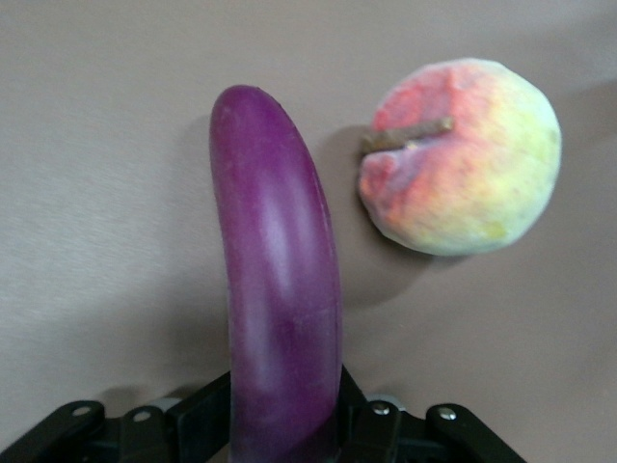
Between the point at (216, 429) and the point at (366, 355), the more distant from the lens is the point at (366, 355).
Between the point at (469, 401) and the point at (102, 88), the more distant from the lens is the point at (469, 401).
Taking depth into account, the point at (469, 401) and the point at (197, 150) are 0.172 meters apart.
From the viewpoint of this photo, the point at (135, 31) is 0.149 meters away.
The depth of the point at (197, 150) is 0.151 meters.
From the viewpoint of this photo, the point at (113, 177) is 0.139 meters away.
